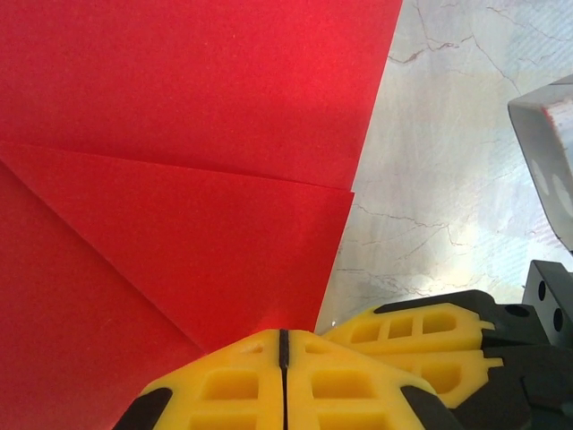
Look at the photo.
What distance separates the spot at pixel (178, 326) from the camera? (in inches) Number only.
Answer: 3.4
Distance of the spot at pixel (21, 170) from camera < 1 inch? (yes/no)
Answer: no
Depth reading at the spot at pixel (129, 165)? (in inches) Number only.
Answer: 2.8
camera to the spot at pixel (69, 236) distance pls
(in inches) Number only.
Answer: 2.7
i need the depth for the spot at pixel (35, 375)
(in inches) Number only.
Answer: 2.8
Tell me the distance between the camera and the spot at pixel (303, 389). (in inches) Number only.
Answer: 2.4
